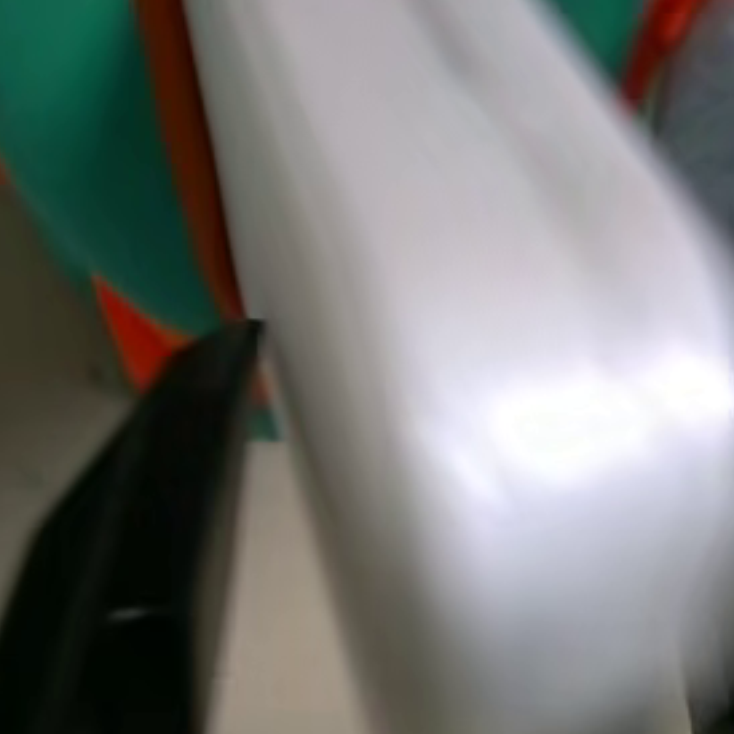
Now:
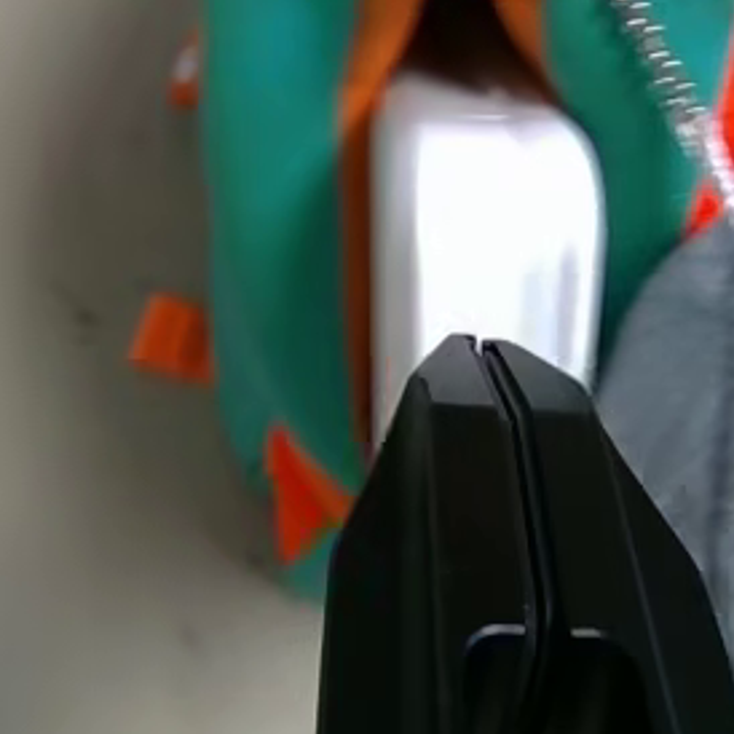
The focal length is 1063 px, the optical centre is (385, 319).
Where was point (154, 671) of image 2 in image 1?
out of view
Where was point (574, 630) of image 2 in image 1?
on the gripper
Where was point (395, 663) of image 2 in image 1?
on the gripper
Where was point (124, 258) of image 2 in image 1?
out of view
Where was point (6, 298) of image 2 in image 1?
out of view
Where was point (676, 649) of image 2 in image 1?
on the gripper
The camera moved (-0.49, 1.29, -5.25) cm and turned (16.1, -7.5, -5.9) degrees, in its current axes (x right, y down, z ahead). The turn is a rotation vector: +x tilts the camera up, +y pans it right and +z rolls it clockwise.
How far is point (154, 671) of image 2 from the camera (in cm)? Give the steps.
Same point in image 1: out of view, so can't triangulate
Depth ≈ 30.0 cm
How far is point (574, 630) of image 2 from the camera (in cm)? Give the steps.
Same point in image 1: it moves with the camera, so can't triangulate
Depth ≈ 8.4 cm
